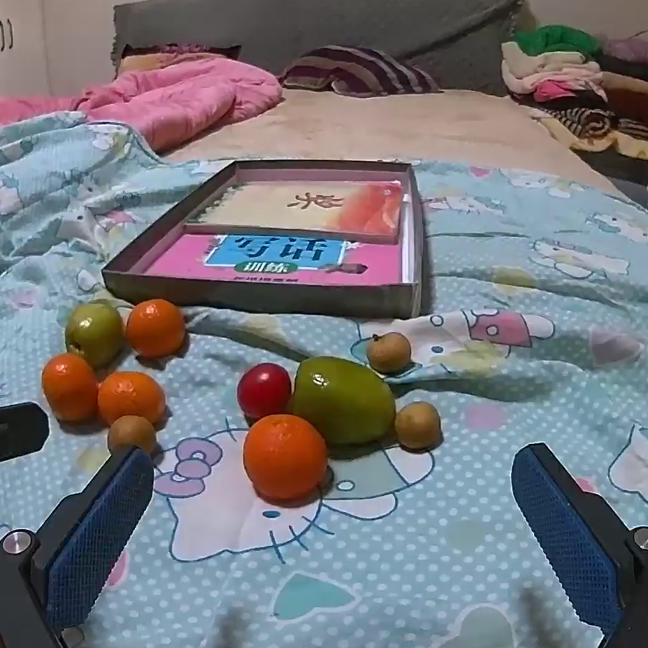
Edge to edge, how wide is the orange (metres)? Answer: 0.037 metres.
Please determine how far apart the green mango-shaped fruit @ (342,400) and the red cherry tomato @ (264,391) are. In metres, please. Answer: 0.042 metres.
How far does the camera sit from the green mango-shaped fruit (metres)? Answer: 0.200 metres.
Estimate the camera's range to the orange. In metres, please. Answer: 0.177 metres.
